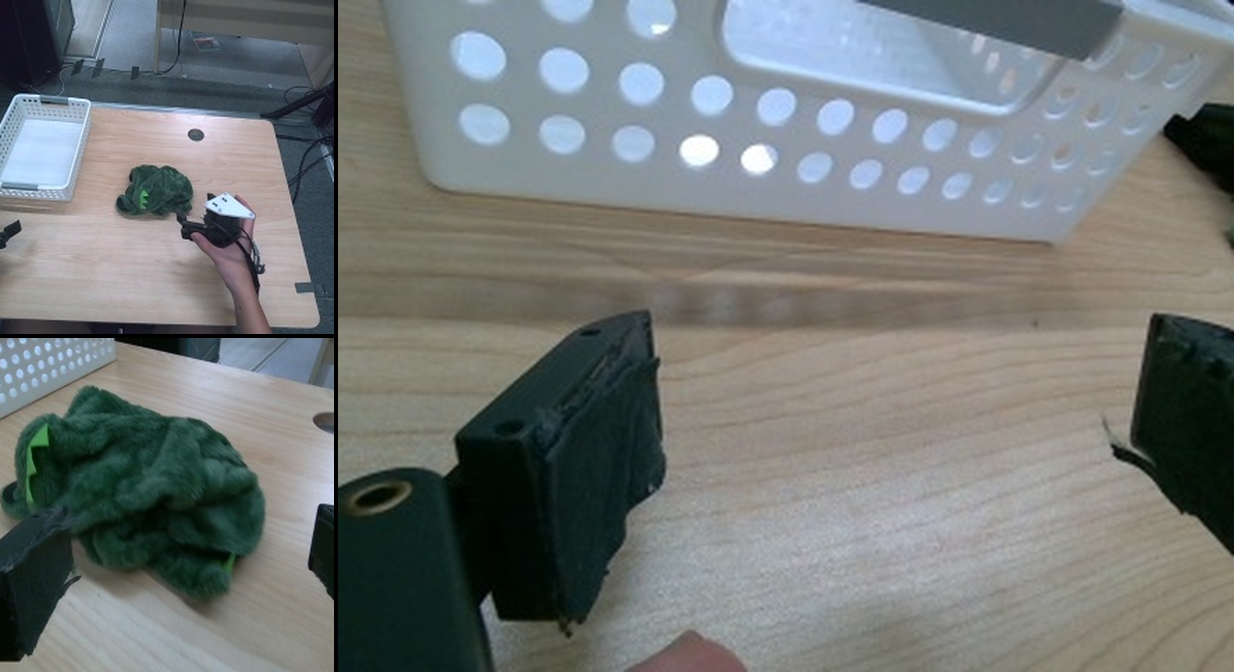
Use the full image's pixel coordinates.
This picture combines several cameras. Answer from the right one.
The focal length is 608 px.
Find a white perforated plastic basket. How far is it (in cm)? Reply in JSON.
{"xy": [804, 127], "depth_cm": 15.0}
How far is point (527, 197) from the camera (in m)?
0.150
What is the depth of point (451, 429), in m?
0.112
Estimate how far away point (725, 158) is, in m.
0.153
